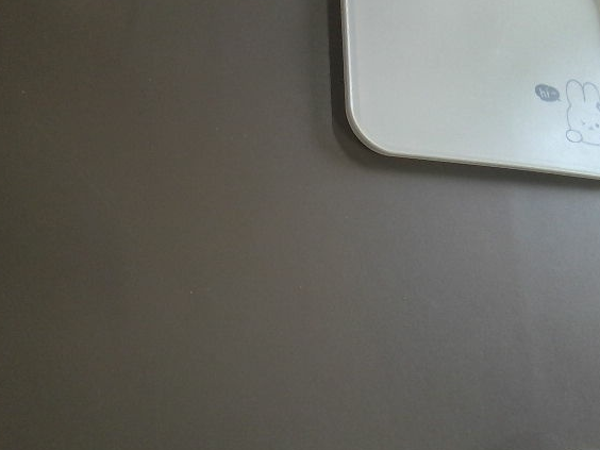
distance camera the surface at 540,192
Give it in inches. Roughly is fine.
16
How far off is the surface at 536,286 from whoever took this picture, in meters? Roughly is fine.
0.39
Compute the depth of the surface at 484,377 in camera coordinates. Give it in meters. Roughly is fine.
0.35
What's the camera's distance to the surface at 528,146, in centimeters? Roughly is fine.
41
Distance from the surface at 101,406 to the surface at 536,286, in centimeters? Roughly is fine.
32
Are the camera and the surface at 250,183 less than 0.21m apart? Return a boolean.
False
